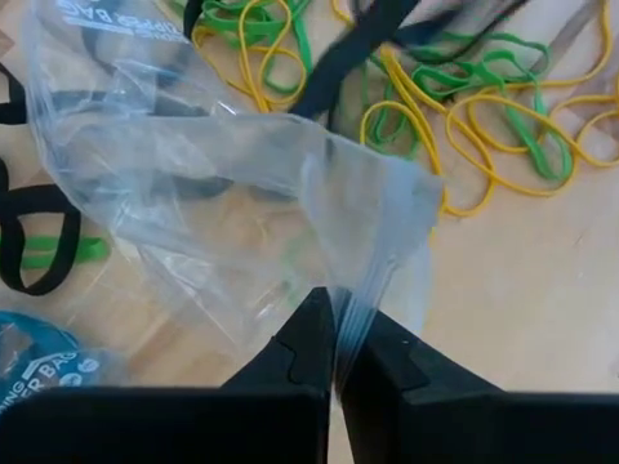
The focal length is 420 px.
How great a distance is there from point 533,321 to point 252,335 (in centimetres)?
13.3

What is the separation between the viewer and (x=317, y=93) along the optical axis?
8.90 inches

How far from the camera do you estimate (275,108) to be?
0.737 ft

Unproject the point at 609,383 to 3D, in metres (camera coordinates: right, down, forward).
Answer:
(0.136, 0.069, 0.197)

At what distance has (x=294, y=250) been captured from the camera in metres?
0.205

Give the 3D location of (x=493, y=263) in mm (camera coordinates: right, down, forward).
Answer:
(89, 15, 209)

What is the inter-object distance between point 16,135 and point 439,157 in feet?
0.751

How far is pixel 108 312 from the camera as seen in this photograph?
19.7 centimetres

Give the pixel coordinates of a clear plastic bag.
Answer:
[213,168]

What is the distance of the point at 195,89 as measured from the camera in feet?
0.712

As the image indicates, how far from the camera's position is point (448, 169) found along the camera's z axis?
0.221 metres

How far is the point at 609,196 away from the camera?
0.721 feet

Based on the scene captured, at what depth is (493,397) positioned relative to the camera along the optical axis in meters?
0.036

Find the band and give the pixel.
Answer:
(348, 58)

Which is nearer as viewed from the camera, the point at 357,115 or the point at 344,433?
the point at 344,433

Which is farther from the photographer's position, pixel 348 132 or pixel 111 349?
pixel 348 132

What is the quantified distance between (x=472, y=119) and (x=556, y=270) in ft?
0.285

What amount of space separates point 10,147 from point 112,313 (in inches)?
4.37

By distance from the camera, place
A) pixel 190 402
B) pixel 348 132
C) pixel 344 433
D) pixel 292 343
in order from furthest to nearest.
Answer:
pixel 348 132 > pixel 344 433 > pixel 292 343 > pixel 190 402
